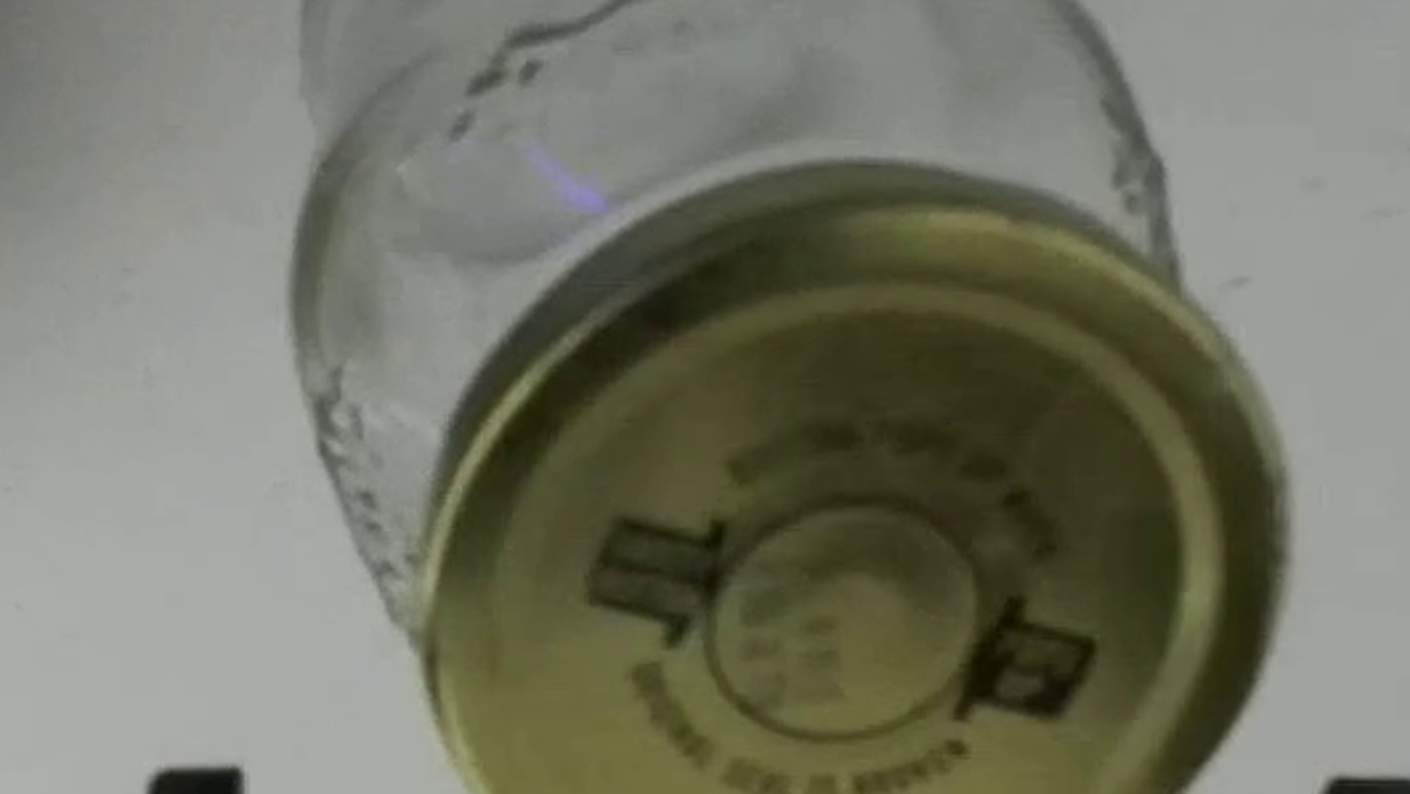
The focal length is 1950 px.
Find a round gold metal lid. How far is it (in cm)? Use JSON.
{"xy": [851, 590], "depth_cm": 14.1}
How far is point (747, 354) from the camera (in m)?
0.13
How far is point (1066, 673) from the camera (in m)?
0.14
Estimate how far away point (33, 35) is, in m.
0.29
